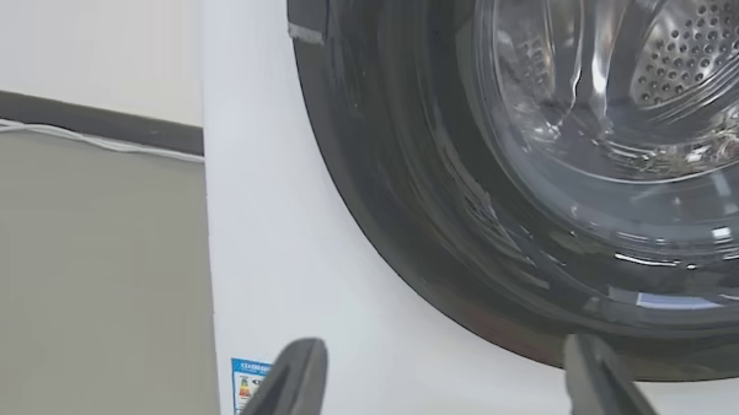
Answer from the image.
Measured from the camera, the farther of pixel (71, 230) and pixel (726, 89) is pixel (71, 230).
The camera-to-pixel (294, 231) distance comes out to 44.0 cm.
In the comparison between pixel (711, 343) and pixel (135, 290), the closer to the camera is pixel (711, 343).
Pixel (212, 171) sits 42.2 cm from the camera.
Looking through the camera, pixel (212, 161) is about 41.7 cm away.
